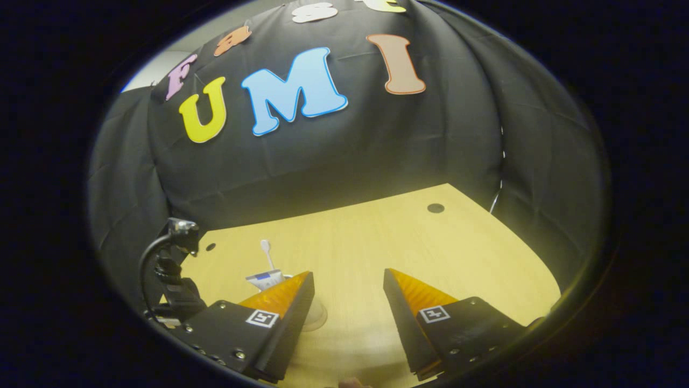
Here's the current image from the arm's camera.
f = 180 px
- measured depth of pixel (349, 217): 0.558 meters
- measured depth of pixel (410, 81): 0.381 meters
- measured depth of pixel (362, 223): 0.511 meters
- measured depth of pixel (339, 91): 0.424 meters
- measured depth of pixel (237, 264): 0.420 meters
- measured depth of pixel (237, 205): 0.645 meters
